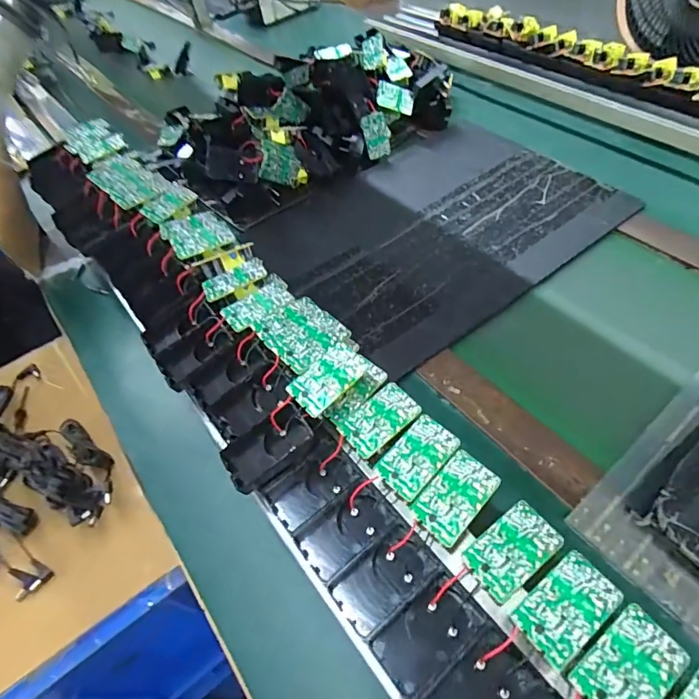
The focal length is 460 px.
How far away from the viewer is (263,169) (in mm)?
670

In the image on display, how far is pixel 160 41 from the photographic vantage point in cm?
126.4

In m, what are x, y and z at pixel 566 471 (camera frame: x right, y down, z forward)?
(0.199, 0.112, 0.424)

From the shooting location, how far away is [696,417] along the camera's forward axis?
0.433 m

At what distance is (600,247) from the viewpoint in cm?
59.1

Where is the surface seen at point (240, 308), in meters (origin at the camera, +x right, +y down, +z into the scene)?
(-0.104, -0.038, 0.438)

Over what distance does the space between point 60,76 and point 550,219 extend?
49.03 inches

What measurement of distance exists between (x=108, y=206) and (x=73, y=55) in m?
0.952

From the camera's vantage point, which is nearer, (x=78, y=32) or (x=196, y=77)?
(x=196, y=77)

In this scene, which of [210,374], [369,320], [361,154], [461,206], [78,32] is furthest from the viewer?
[78,32]

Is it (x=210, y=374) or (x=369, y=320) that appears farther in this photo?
(x=369, y=320)

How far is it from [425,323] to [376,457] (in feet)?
0.736

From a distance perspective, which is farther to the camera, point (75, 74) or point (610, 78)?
point (75, 74)

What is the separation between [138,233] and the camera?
1.806ft

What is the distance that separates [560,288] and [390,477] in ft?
1.132

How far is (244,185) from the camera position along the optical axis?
676 mm

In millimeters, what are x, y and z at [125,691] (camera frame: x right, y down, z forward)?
(-255, 390, 527)

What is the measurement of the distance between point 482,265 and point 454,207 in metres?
0.132

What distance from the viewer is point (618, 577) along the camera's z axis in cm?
36.2

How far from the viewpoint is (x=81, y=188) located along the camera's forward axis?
2.137 ft

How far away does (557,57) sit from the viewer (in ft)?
2.528

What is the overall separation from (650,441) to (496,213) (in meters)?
0.364

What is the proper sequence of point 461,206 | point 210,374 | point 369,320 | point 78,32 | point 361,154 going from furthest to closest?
point 78,32 → point 361,154 → point 461,206 → point 369,320 → point 210,374
